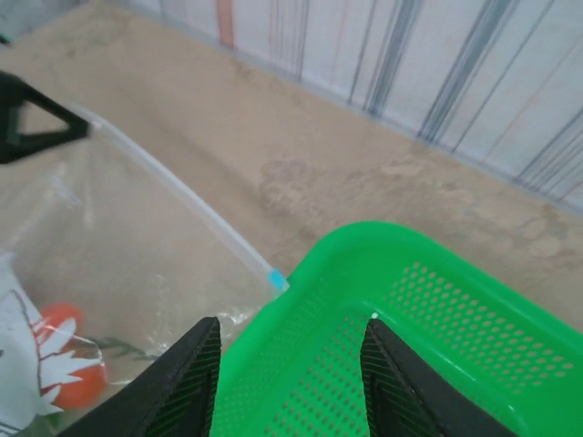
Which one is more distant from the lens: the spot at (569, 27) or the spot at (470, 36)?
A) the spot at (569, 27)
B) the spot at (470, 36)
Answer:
B
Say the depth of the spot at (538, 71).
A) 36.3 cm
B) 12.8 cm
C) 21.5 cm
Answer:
A
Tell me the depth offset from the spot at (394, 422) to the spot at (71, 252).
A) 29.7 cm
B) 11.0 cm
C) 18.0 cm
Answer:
A
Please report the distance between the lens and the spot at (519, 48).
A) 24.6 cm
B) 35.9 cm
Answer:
B
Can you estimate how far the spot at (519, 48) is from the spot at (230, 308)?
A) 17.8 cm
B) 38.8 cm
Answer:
B
